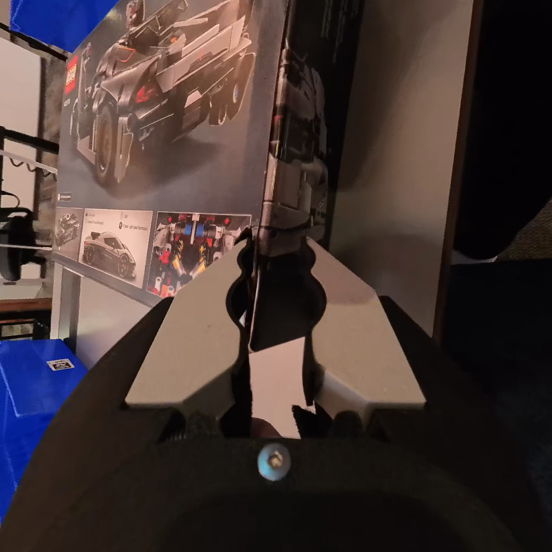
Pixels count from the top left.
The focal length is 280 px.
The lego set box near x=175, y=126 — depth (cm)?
18.7 cm
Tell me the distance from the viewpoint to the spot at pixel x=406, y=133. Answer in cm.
15.8 cm
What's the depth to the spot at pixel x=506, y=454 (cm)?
5.4 cm
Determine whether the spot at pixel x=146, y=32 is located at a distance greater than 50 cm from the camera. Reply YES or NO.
NO
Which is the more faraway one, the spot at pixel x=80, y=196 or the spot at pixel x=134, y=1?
the spot at pixel x=80, y=196
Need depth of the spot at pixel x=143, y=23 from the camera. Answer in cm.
21.9 cm
